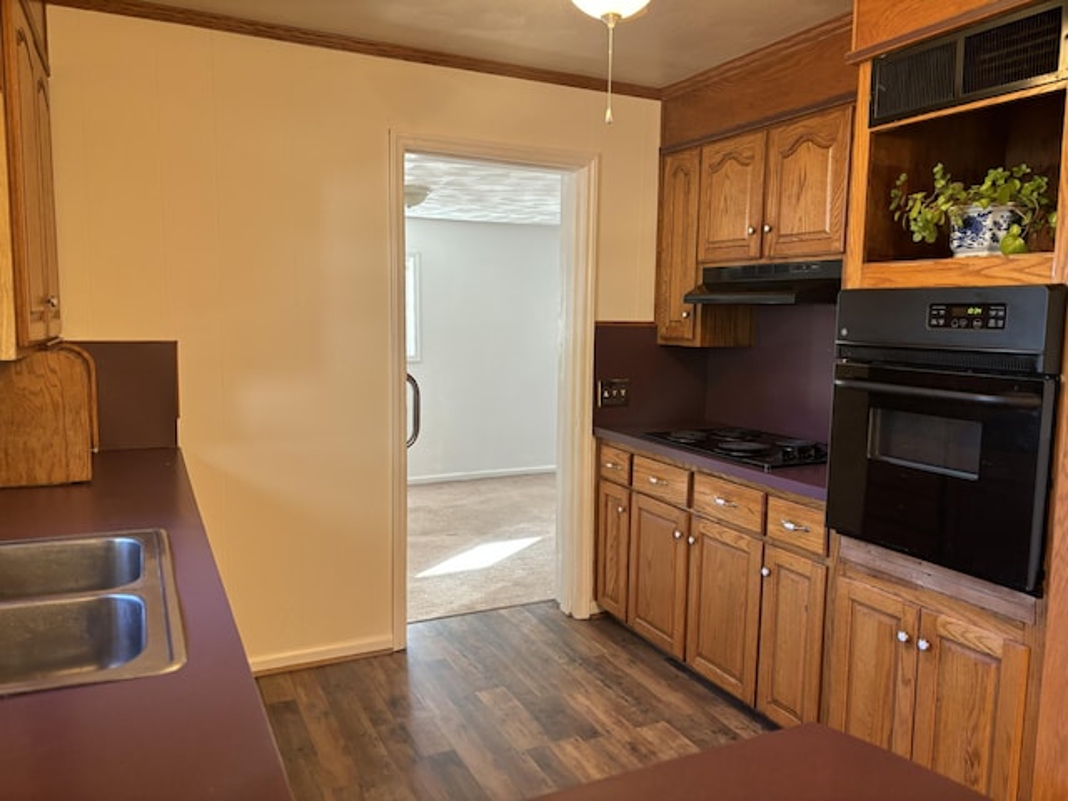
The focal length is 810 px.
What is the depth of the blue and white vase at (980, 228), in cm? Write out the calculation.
Edges: (954, 224), (1015, 223)
Actual span ≈ 15.2 cm
Span in pixels = √((1015 − 954)² + (224 − 223)²) = 61 px
Distance from the camera = focal length × actual span ÷ span in pixels = 810 × 15.2 ÷ 61 = 201.8 cm
